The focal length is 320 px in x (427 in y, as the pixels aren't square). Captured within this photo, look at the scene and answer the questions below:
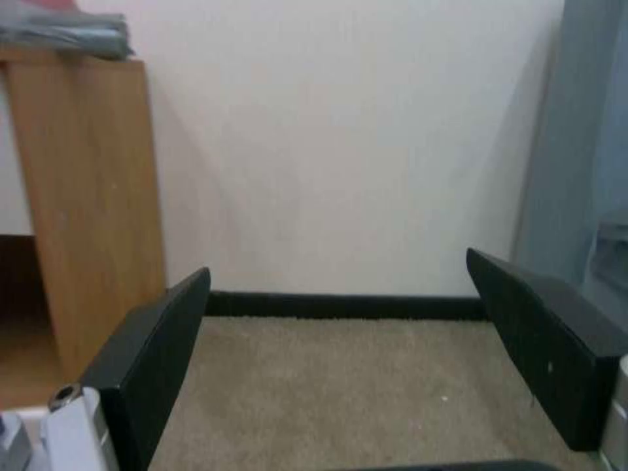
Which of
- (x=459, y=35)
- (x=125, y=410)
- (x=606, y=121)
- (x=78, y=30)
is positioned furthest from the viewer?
(x=459, y=35)

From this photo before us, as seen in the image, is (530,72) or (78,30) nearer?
(78,30)

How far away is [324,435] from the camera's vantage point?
558mm

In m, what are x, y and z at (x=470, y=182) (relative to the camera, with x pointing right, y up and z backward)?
(0.365, 0.098, -0.741)

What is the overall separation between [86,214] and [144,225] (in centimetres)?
18.5

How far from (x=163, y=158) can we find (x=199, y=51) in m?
0.189

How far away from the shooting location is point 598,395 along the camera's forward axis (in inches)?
2.80

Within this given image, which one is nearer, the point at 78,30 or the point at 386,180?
the point at 78,30

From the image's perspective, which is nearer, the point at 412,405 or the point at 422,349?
the point at 412,405

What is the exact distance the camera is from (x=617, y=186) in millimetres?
556

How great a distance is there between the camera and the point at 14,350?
1.841 feet

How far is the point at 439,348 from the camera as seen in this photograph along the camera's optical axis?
75.4 centimetres

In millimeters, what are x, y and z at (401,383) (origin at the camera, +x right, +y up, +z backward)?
(182, -228, -662)

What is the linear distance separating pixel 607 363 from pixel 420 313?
0.796 metres

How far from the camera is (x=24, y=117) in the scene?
361 millimetres

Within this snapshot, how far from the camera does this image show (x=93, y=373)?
0.075 m

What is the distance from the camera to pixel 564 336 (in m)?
0.078

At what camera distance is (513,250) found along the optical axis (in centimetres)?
78.9

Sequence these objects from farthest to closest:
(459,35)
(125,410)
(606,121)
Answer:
(459,35) > (606,121) > (125,410)

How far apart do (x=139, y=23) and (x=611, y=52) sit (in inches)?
34.01

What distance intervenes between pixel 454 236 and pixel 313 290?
14.19 inches

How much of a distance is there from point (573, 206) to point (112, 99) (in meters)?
0.845

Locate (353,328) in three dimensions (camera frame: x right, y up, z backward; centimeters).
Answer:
(9.8, -17.0, -79.4)
